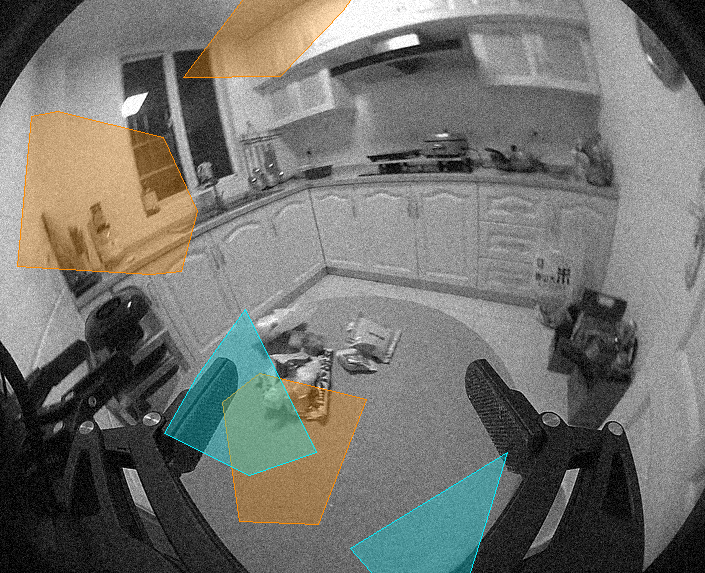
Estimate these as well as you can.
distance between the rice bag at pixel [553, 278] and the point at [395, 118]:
1.53 m
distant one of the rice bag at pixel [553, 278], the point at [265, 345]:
the rice bag at pixel [553, 278]
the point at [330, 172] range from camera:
2.05 m
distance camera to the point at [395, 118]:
1.73 m
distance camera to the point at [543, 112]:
1.12 m
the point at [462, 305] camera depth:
1.55 m
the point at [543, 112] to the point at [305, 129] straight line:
1.99 m
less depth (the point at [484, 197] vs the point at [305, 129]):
the point at [484, 197]
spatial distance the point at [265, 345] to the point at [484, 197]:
1.28 m
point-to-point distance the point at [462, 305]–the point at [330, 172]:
1.42 m
